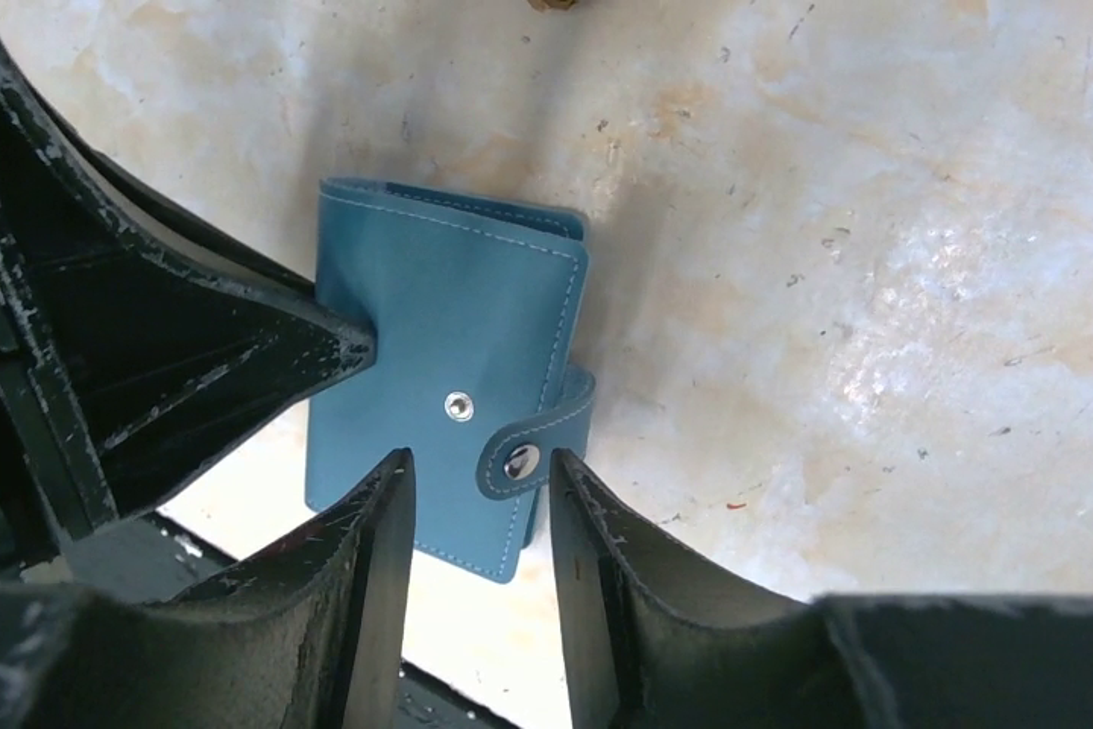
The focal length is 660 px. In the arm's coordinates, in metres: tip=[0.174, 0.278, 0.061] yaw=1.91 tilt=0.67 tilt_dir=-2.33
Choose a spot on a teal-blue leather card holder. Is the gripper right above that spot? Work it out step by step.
Teal-blue leather card holder: at (457, 269)
Spot straight below the gripper: (505, 434)
Offset right in the picture: about -0.018 m
Offset up in the picture: about 0.038 m
Picture right, in the arm's axes = (cos(yaw), sin(yaw)) = (cos(1.91), sin(1.91)) = (-0.333, 0.943)
Picture up, in the arm's axes = (-sin(yaw), cos(yaw)) = (-0.943, -0.333)
Move = offset right * picture right + offset up * picture up = -0.018 * (-0.333, 0.943) + 0.038 * (-0.943, -0.333) = (-0.030, -0.030) m
New position = tip + move = (0.174, 0.278) + (-0.030, -0.030) = (0.144, 0.248) m
Distance to move = sqrt((-0.030)^2 + (-0.030)^2) = 0.042 m
Lined up (within 0.02 m)? 0.042 >= 0.02, so no
